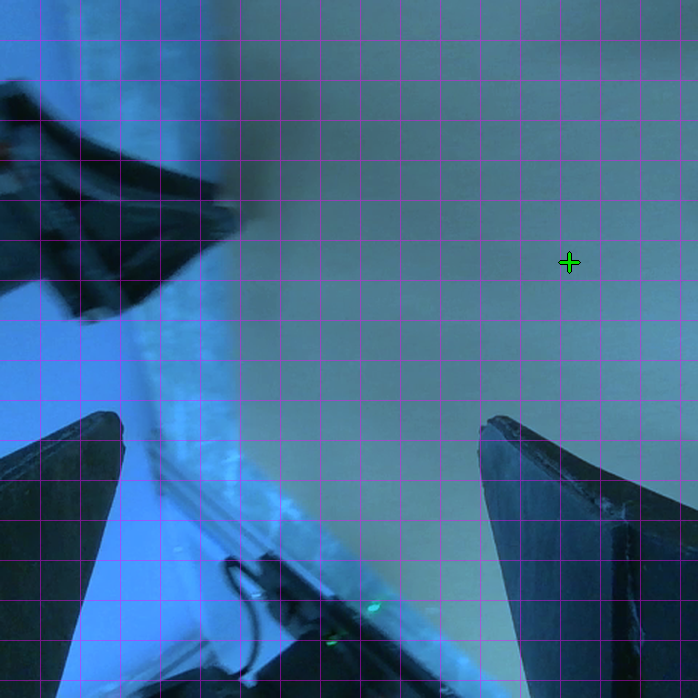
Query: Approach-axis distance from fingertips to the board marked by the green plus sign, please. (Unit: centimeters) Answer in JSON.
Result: {"value_cm": 7.9}
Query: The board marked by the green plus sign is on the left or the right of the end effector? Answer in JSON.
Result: {"value": "right"}
